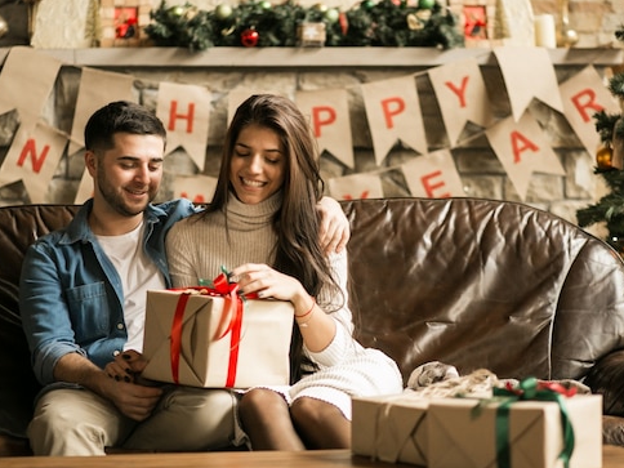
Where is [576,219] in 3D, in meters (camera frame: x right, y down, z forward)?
(0.98, -0.05, 4.16)

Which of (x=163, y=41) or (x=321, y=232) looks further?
(x=163, y=41)

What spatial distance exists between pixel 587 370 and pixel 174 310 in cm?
130

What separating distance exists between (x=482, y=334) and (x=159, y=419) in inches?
38.9

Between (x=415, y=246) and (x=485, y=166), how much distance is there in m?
1.47

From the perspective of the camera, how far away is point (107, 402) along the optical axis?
249 centimetres

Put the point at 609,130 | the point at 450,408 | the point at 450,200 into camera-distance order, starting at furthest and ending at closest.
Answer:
the point at 609,130, the point at 450,200, the point at 450,408

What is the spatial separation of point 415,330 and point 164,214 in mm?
748

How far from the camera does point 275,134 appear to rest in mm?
2658

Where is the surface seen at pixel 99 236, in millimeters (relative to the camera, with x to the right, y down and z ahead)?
(-524, 6, 2776)

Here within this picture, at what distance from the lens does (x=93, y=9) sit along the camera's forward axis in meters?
4.48

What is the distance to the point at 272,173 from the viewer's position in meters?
2.67

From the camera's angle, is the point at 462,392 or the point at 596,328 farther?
the point at 596,328

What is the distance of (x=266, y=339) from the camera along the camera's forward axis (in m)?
2.23

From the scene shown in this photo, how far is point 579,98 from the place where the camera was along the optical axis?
4456mm

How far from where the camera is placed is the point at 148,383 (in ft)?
7.98

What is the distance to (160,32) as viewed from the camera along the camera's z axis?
4.33m

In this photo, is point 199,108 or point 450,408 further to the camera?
point 199,108

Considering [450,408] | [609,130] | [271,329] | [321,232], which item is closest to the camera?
[450,408]

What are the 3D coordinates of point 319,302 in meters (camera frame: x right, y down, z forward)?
(0.02, 0.16, 2.60)

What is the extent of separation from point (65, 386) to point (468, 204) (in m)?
1.29

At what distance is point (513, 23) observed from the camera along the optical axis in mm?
4538

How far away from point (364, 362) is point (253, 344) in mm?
465
